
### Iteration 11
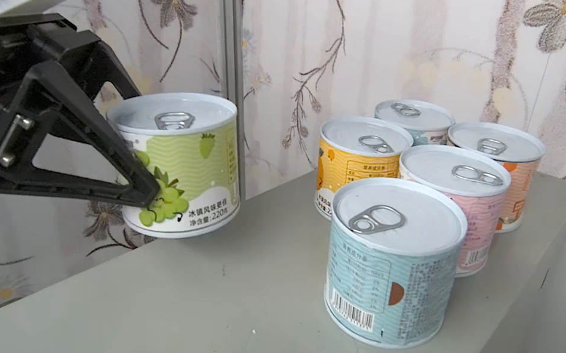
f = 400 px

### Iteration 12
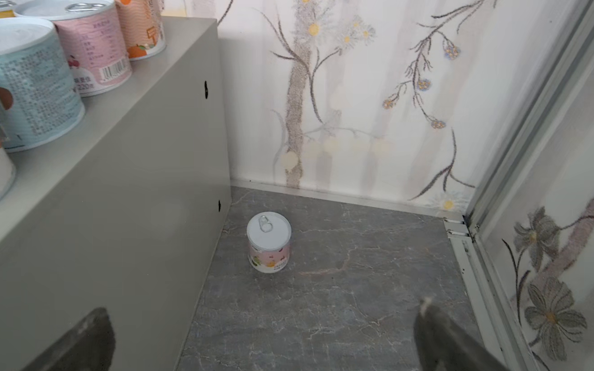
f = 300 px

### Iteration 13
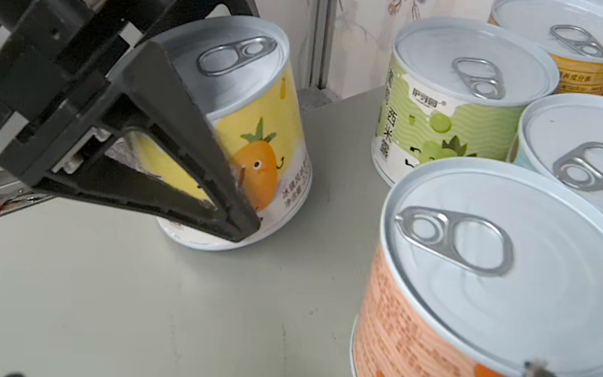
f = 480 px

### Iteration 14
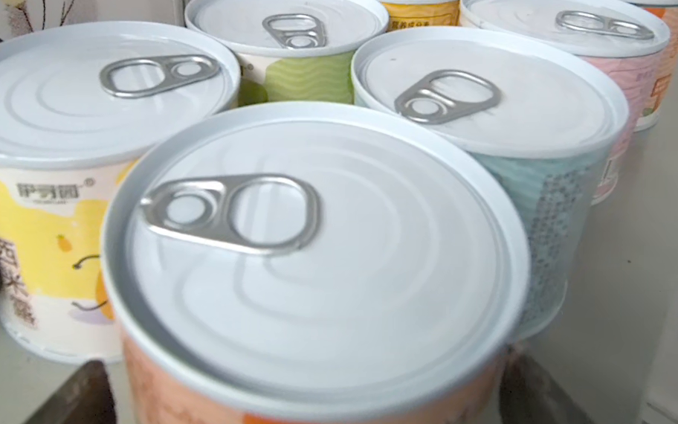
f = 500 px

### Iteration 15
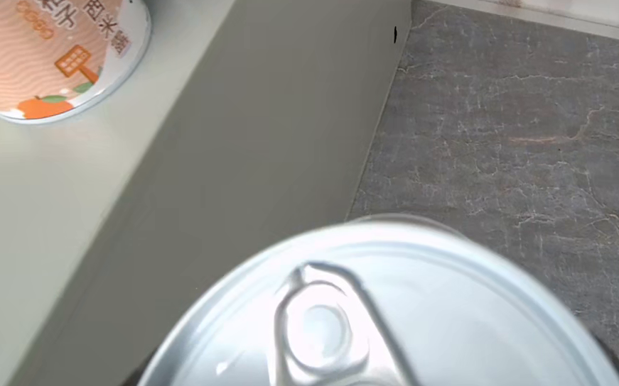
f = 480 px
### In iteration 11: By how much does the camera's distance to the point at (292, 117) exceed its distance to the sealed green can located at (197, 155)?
60.8 centimetres.

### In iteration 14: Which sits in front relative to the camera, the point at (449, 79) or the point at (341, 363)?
The point at (341, 363).

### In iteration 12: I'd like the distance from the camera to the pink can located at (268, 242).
51.3 centimetres.

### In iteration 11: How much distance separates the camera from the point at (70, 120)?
21.3 centimetres.

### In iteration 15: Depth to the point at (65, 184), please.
19.7 centimetres.

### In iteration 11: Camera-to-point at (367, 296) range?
21.0 centimetres.

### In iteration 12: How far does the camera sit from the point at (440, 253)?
60.6 centimetres.

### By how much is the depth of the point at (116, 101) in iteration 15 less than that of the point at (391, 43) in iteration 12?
30.9 centimetres.

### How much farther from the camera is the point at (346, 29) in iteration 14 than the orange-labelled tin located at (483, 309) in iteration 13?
3.6 centimetres.

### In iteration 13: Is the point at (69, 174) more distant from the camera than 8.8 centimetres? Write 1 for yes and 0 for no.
1

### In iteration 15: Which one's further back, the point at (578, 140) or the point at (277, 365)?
The point at (578, 140).

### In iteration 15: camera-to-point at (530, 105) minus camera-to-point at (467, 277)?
47.3 centimetres.

